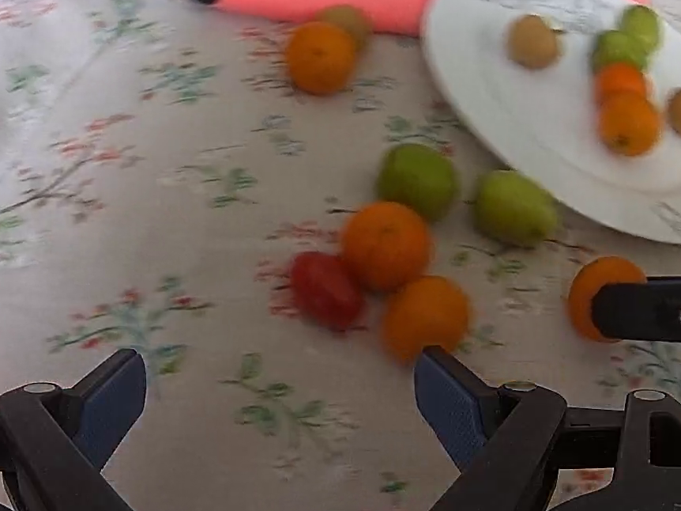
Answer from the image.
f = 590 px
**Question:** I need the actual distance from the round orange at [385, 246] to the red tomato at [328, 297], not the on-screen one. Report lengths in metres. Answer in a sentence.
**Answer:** The actual distance between the round orange at [385, 246] and the red tomato at [328, 297] is close to 0.026 metres.

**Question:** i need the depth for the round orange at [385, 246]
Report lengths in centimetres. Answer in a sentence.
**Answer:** The round orange at [385, 246] has a depth from the camera of 20.0 centimetres.

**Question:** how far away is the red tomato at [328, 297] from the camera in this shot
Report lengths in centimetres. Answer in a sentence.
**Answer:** From the lens, the red tomato at [328, 297] is about 19.7 centimetres away.

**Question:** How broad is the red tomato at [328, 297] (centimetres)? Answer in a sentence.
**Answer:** The red tomato at [328, 297] is roughly 2.1 centimetres across.

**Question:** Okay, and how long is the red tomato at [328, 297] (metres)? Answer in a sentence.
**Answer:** In real life, the red tomato at [328, 297] is about 0.030 metres long.

